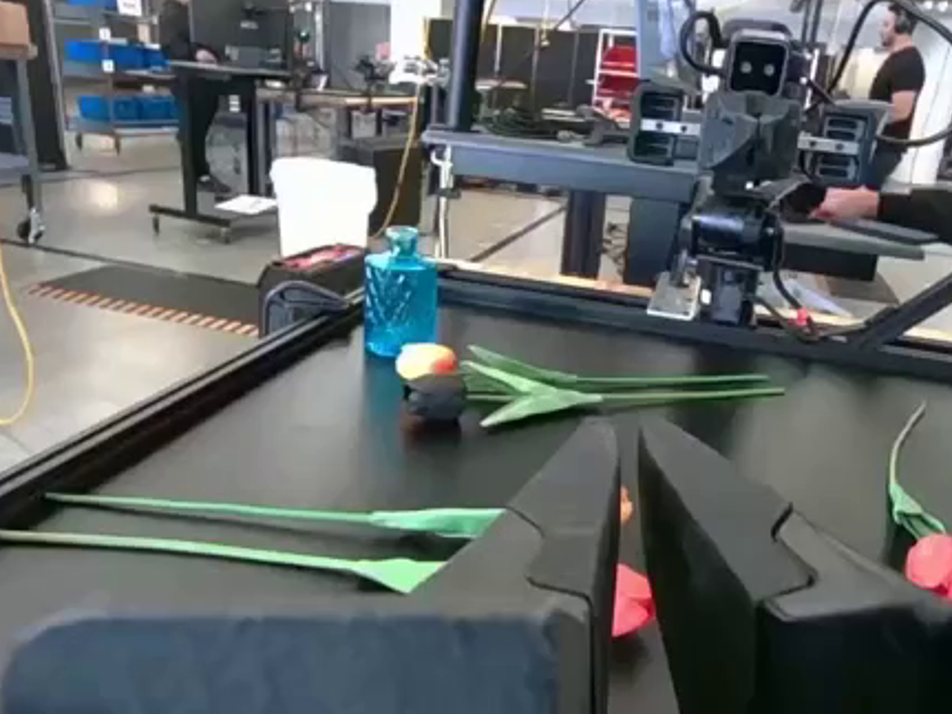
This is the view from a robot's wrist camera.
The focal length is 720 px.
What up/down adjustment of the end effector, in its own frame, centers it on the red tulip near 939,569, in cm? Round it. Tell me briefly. Jog 19 centimetres down.
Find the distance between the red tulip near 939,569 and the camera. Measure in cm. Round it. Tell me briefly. It's roughly 36 centimetres from the lens.
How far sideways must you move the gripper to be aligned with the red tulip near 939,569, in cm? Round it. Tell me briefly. 18 centimetres to the right or so.
